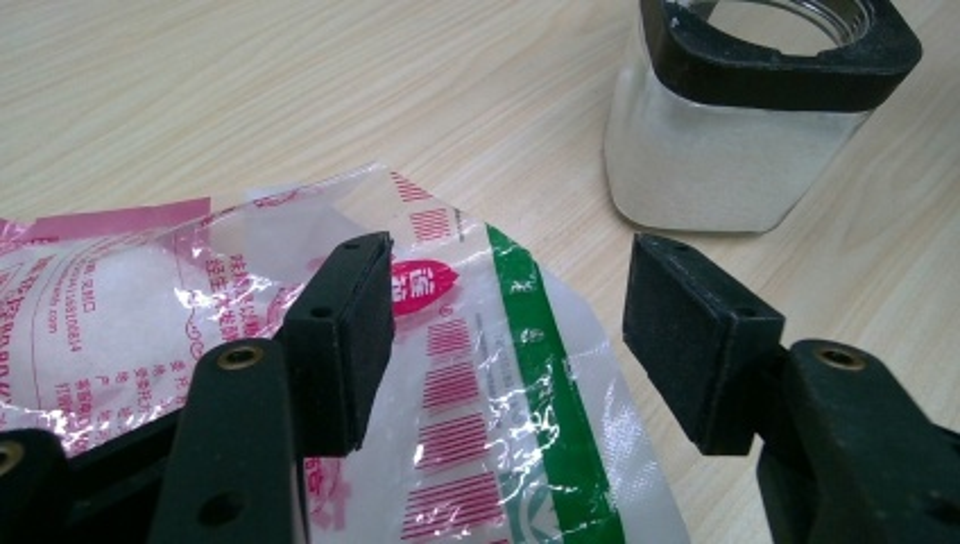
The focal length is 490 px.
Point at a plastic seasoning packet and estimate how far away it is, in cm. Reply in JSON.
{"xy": [506, 459], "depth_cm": 10.5}
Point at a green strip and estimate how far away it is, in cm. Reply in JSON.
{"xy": [587, 515], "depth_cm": 9.6}
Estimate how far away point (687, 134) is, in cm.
16.4
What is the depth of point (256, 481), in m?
0.051
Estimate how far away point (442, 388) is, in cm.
11.7
